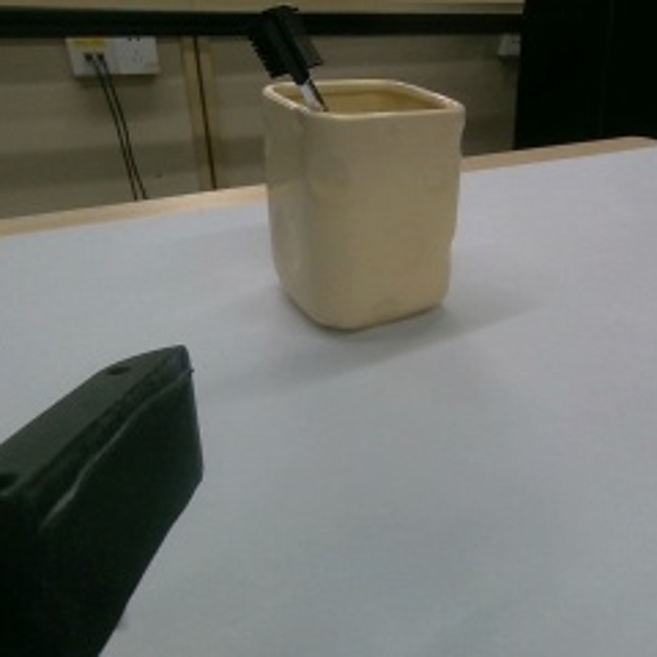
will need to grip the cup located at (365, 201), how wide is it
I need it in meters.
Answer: roughly 0.094 m
